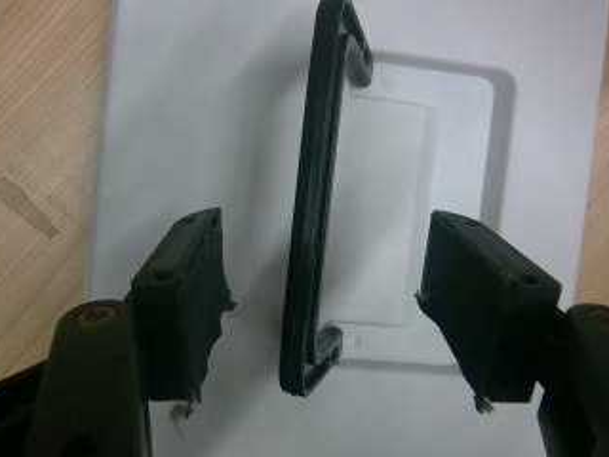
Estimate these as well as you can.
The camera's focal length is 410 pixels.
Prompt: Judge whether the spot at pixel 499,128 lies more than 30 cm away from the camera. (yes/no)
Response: no

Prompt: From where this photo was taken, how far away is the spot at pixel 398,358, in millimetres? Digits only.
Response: 157

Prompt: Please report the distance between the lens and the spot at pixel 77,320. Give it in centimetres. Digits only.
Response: 7

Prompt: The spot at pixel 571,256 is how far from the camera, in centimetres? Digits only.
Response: 16

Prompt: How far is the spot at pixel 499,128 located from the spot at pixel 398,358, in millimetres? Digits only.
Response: 95

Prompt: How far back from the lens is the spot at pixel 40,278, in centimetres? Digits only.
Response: 16

